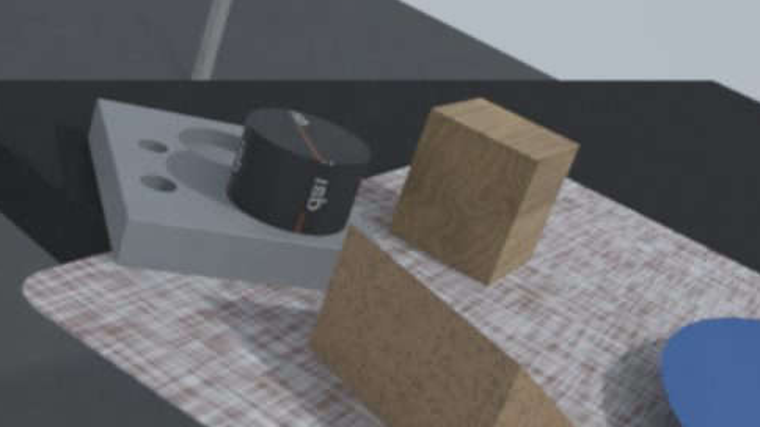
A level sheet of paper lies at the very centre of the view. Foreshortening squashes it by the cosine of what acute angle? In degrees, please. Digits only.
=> 69
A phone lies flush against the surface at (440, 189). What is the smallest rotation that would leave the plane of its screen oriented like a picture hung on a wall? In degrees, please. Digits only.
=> 0
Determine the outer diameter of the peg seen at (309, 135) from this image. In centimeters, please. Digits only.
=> 4.6
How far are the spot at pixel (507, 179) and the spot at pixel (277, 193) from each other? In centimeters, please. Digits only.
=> 9.9
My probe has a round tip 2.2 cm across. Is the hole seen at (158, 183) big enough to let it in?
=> no
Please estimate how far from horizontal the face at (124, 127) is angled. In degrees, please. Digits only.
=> 0
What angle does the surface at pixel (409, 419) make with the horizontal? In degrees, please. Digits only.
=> 90
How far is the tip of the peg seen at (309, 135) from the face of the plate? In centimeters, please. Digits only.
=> 2.9
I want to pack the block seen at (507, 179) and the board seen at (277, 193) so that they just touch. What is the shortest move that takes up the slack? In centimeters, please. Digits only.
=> 2.7
